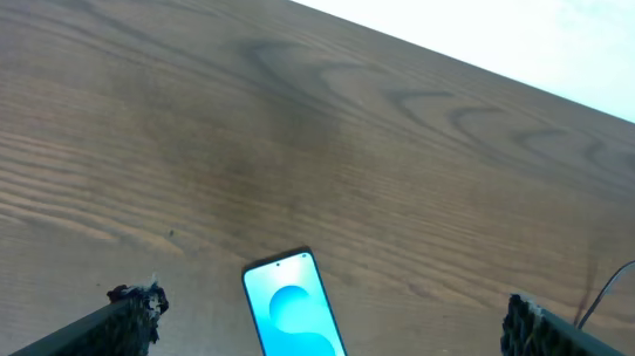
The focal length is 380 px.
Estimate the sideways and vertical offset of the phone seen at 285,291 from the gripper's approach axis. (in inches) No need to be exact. 2 in to the left, 7 in down
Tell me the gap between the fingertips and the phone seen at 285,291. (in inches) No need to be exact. approximately 12 in
